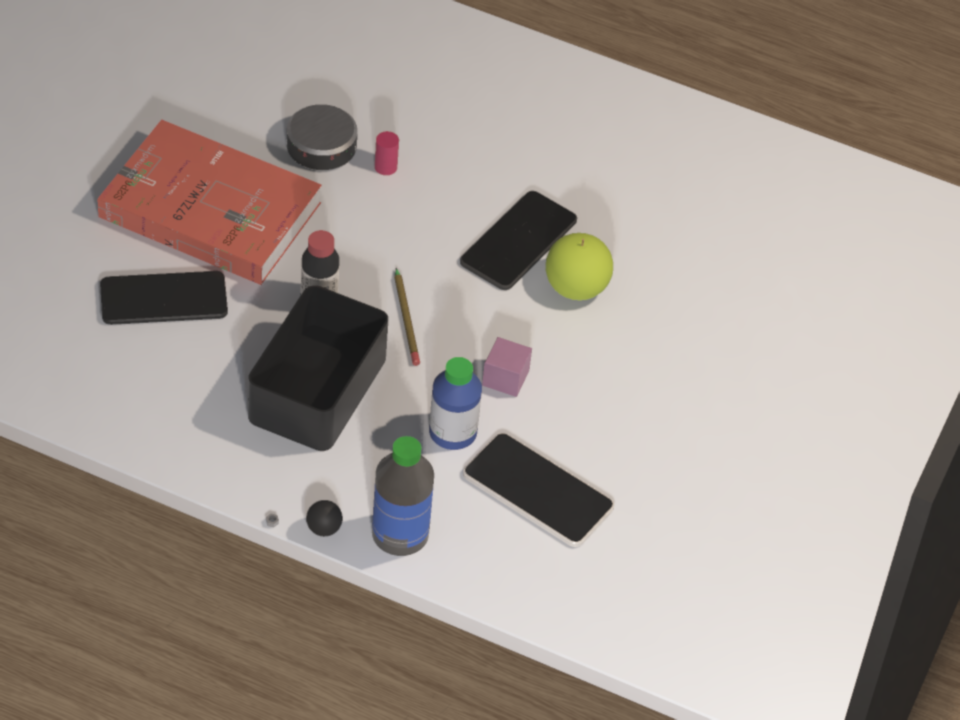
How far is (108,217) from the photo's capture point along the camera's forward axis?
341.1 cm

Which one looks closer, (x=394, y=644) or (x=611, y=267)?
(x=611, y=267)

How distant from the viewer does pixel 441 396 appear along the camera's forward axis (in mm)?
3176

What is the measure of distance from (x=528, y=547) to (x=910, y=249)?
0.654 meters

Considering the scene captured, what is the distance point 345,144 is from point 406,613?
713 millimetres

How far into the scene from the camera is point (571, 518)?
317.3 cm

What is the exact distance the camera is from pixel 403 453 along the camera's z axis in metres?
3.035

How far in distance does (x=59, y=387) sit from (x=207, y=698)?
65.9cm

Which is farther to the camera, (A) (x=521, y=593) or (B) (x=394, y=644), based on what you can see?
(B) (x=394, y=644)

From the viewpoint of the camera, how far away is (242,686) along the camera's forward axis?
3772 millimetres

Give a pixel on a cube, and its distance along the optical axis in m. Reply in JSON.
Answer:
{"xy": [507, 366], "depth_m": 3.261}

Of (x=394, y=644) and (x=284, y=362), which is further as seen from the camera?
(x=394, y=644)

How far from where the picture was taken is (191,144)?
11.354 feet

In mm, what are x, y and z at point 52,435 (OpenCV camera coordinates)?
(-472, 83, 3209)

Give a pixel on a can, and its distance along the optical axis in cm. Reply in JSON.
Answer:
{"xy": [321, 137], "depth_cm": 347.8}

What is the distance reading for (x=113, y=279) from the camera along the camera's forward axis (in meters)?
3.349

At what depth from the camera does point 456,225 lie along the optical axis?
3.449 meters

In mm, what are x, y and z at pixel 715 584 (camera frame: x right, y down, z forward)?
(254, 243, 3140)

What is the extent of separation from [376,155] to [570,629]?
0.693 m
